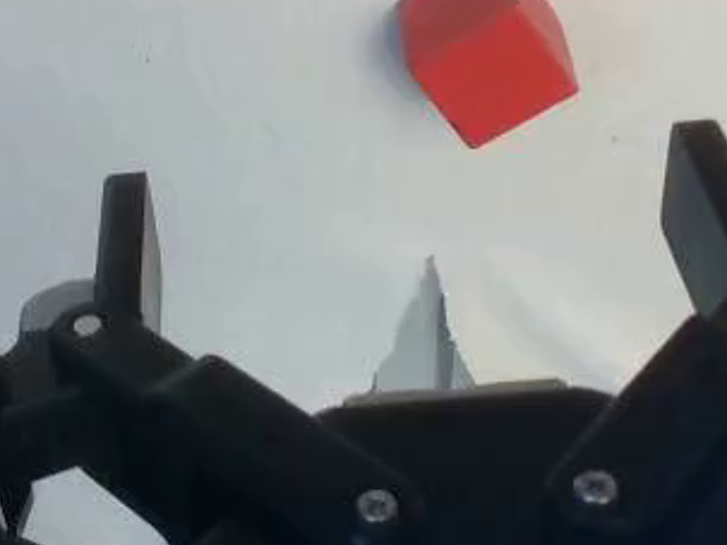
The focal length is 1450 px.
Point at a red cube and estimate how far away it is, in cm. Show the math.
Pixel: (485, 49)
Edges: (422, 86), (548, 8)
Size in the image = √((548 - 422)² + (86 - 8)²) = 148 px
Real size ≈ 5.9 cm
Distance from the camera = focal length · real size / size in the image = 1450 · 5.9 / 148 = 57.8 cm
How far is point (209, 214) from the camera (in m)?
0.68
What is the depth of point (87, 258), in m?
0.70
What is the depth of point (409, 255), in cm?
69.3
